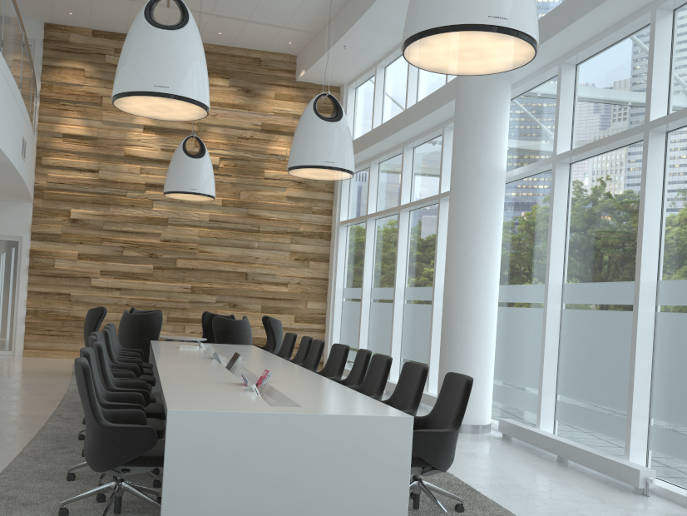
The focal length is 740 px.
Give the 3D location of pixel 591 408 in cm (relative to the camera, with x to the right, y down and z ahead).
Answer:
(250, 151, 745)

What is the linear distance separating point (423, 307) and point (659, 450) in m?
5.79

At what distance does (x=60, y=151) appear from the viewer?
1481 centimetres

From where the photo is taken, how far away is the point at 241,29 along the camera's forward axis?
48.2 ft

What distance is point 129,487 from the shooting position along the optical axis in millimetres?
4421

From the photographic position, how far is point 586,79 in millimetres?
8128

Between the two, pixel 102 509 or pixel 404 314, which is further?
pixel 404 314

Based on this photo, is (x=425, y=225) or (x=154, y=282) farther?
(x=154, y=282)

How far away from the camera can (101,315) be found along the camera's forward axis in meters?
11.7

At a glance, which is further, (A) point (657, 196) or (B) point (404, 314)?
(B) point (404, 314)

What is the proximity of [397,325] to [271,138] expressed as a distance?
5.44 meters

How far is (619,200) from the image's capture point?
735 cm

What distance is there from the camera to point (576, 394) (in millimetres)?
7729

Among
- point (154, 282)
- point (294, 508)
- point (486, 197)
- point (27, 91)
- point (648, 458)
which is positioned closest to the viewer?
point (294, 508)

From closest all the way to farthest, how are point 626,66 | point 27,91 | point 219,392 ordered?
point 219,392
point 626,66
point 27,91

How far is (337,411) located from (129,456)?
4.18ft

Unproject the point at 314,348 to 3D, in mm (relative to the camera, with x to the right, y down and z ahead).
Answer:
(-352, 1107, 8980)

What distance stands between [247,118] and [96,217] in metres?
3.76

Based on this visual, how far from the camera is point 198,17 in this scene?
14208mm

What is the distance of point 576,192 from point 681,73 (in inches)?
69.9

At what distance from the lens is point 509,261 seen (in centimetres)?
944

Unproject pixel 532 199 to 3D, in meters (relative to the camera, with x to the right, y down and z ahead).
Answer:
(2.27, -0.70, 9.02)

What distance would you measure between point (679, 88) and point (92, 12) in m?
11.2
